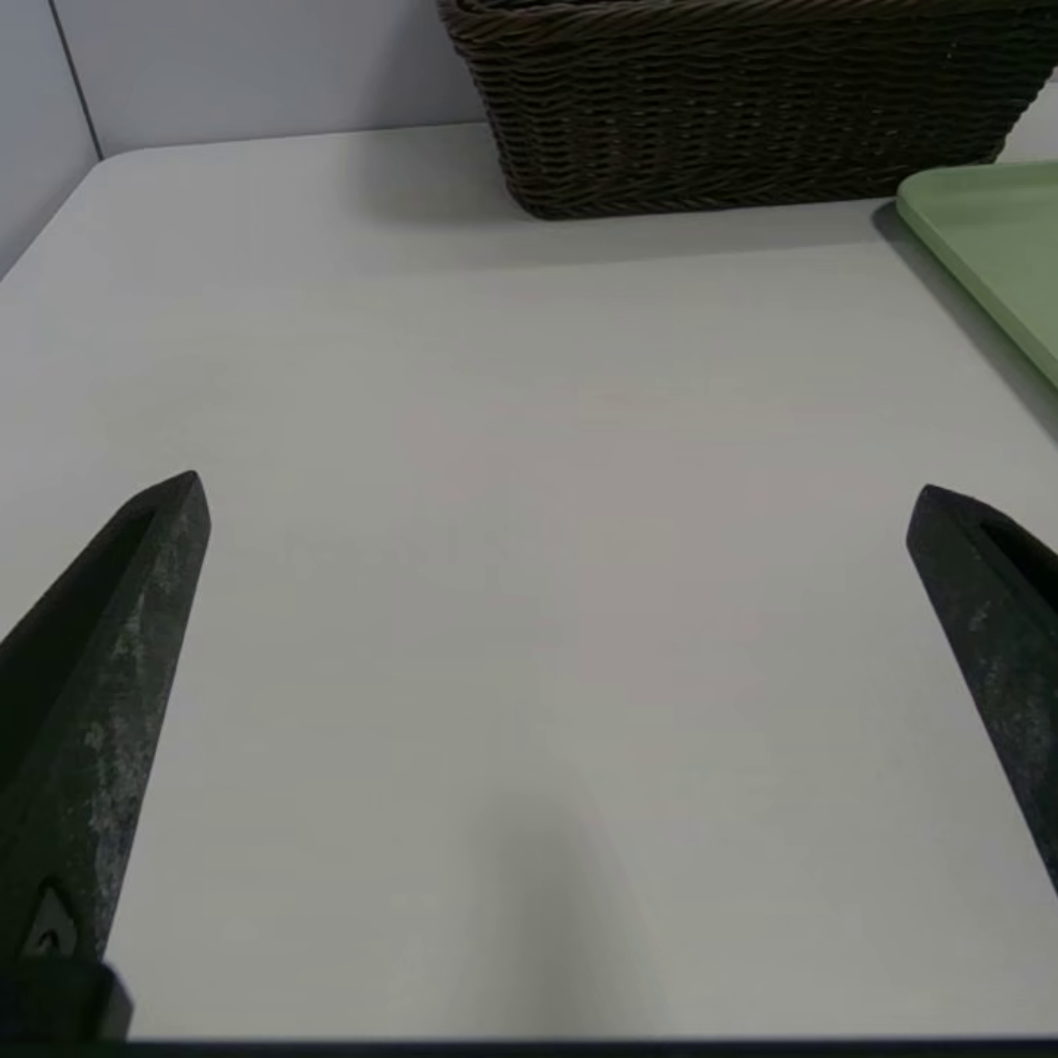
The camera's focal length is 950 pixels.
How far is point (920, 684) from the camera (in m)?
0.234
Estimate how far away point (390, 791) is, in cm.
22.0
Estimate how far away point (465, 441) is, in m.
0.326
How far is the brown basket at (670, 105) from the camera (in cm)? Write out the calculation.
Physical size: about 24.1 cm
Edges: (487, 109), (1023, 109)
Size in pixels = 1023 - 487 = 536 px
Depth = focal length * physical size / size in pixels = 950 * 24.1 / 536 = 42.7 cm
